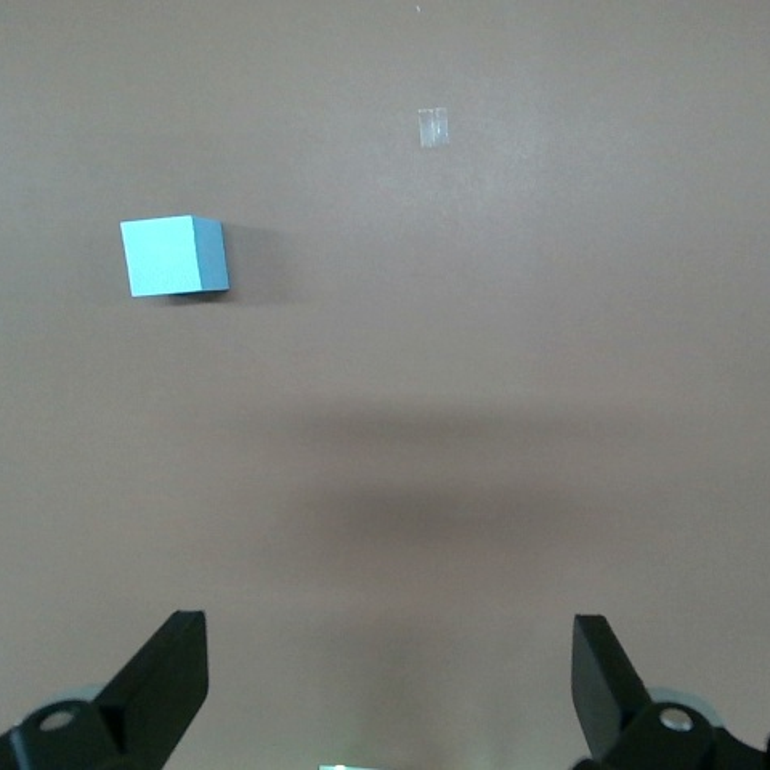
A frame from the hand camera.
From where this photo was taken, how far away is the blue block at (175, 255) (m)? 0.499
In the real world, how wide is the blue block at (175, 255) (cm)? 7.7
